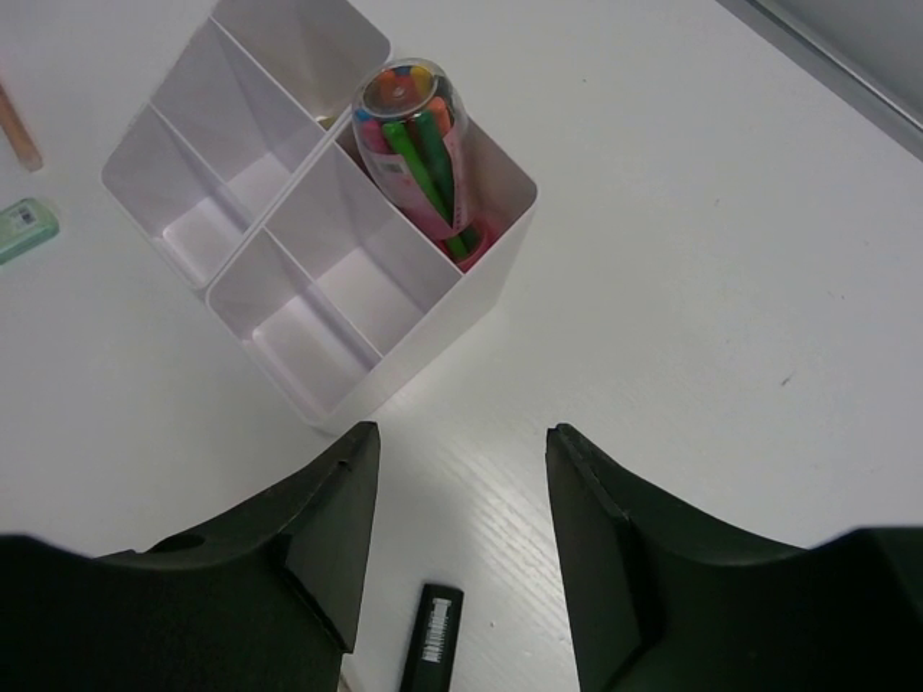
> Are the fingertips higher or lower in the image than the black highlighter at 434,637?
Higher
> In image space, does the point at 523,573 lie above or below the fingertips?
Below
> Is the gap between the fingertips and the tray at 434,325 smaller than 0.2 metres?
Yes
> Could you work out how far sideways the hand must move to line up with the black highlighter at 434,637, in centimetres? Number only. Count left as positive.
1.8
